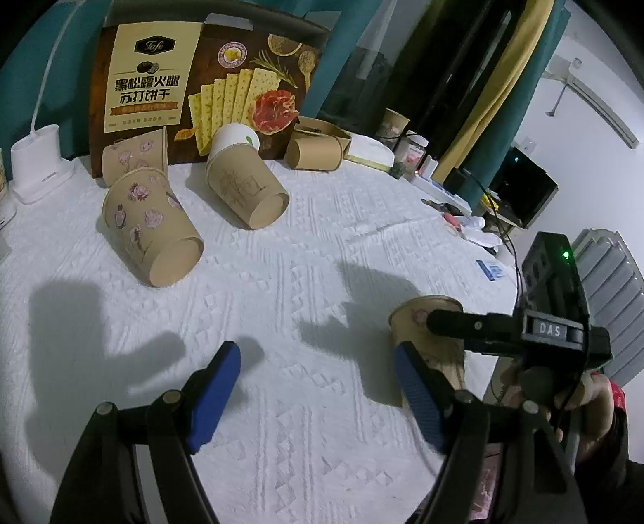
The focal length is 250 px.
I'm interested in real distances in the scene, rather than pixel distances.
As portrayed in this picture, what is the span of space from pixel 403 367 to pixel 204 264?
183mm

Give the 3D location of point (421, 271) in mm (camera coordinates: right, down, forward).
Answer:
(137, 12, 331)

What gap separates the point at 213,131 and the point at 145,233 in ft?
0.761

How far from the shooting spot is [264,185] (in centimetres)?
23.8

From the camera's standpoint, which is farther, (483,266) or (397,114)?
(397,114)

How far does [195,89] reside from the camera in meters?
0.238

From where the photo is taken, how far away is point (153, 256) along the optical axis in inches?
5.67

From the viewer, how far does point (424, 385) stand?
7.9 centimetres

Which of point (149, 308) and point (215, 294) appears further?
point (215, 294)

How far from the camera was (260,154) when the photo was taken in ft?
1.259

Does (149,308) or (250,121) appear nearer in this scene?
(149,308)

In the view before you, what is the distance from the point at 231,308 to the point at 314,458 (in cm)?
12.9

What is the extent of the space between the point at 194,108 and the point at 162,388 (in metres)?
0.323

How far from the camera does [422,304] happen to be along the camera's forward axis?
0.651 ft

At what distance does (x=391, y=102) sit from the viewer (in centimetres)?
108.7

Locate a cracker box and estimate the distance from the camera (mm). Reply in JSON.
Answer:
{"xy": [204, 91], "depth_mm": 248}

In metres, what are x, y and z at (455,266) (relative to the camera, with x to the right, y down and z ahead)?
(0.224, 0.005, 0.385)

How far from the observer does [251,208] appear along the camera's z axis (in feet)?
0.771
